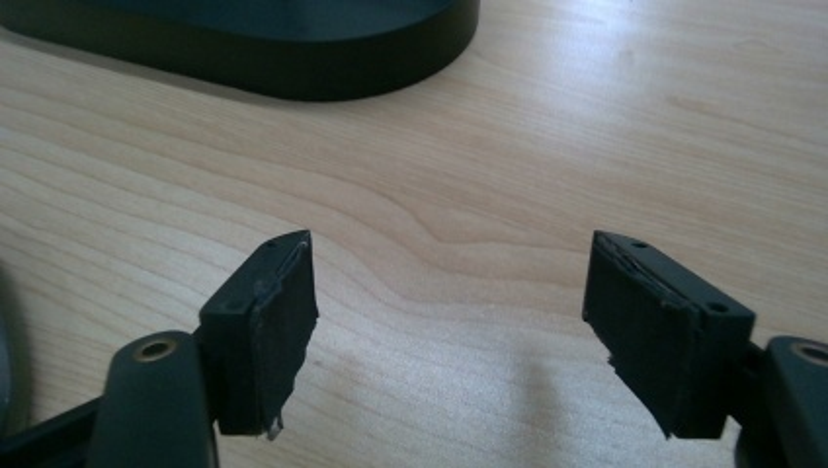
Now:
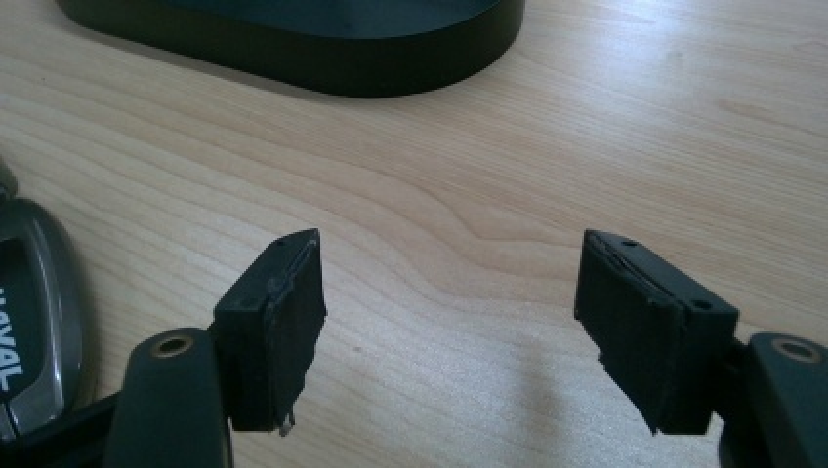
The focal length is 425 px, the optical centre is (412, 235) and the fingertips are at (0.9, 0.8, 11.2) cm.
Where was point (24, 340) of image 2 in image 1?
out of view
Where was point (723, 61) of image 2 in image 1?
[671, 59]
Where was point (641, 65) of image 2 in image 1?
[594, 64]
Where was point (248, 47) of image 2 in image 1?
[196, 52]
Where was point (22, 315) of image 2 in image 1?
out of view
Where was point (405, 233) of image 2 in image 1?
[364, 239]
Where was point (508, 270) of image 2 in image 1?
[471, 272]
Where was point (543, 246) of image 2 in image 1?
[505, 247]
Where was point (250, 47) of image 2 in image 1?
[198, 52]
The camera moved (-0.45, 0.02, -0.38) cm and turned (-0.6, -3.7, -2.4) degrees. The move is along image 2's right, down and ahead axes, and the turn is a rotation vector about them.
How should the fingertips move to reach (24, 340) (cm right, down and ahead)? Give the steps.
Same point in image 1: out of view, so can't triangulate
Depth ≈ 12.7 cm
Right of the camera = (x - centre x) × depth / focal length = (24 - 412) × 12.7 / 425 = -11.6 cm
Down from the camera = (y - centre y) × depth / focal length = (340 - 235) × 12.7 / 425 = 3.1 cm
From the fingertips = (right, down, depth) - fingertips = (-11.6, 3.1, 12.7) - (0.9, 0.8, 11.2) = (-12.5, 2.3, 1.5) cm
Between the fingers? no
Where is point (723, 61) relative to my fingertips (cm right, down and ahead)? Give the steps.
Same point in image 1: (671, 59)
Lens distortion: small
With the camera's turn undone = (671, 59) rotated by (0.6, 3.7, 2.4) degrees = (719, 58)
Parallax in x = 719 - 723 = -4 px, too small to triangulate
Depth ≈ 20.0 cm
Right of the camera ≈ 14.8 cm
Down from the camera ≈ -8.3 cm
From the fingertips = (right, down, depth) - fingertips = (14.8, -8.3, 20.0) - (0.9, 0.8, 11.2) = (13.9, -9.1, 8.8) cm
Between the fingers? no
